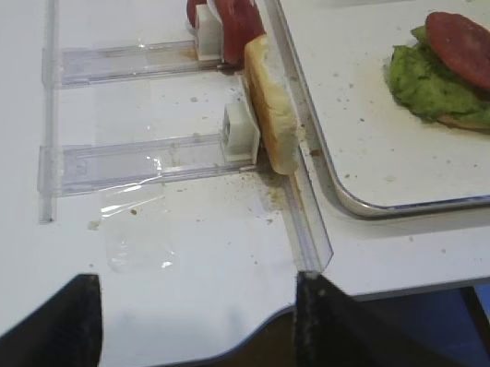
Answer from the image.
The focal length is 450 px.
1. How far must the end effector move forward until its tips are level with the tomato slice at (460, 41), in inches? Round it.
10 inches
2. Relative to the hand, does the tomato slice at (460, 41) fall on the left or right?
right
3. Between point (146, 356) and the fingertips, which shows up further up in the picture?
the fingertips
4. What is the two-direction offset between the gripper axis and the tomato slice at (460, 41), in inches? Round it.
8 inches right, then 2 inches up
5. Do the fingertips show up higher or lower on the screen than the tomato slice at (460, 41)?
lower
